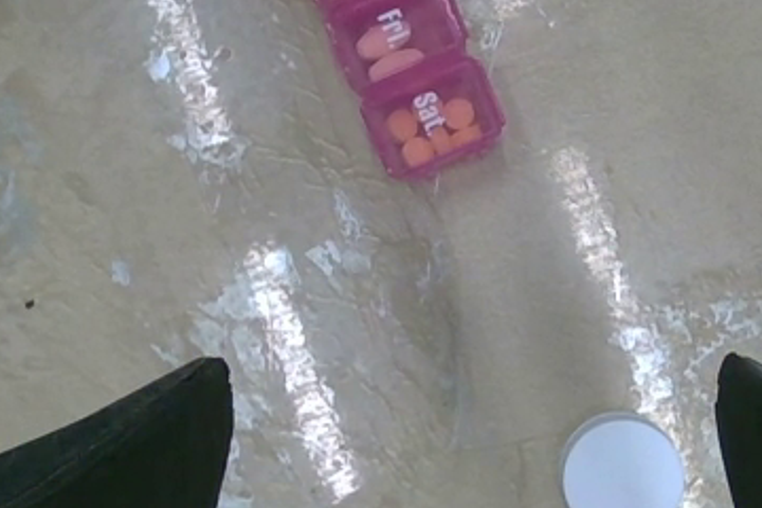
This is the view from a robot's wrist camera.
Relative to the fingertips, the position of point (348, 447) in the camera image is lower.
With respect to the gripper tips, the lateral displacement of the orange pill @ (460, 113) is 0.2 in to the left.
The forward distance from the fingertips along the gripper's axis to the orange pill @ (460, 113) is 4.7 in.
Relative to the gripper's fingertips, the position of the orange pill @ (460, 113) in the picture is higher.
